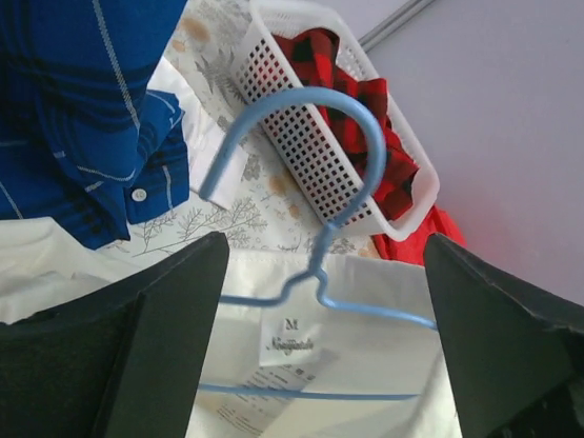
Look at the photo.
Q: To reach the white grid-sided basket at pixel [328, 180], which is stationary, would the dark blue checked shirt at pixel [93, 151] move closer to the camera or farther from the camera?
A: Farther.
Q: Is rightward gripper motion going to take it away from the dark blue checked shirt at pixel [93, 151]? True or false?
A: True.
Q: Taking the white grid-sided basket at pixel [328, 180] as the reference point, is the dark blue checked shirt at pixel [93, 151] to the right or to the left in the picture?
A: Left.
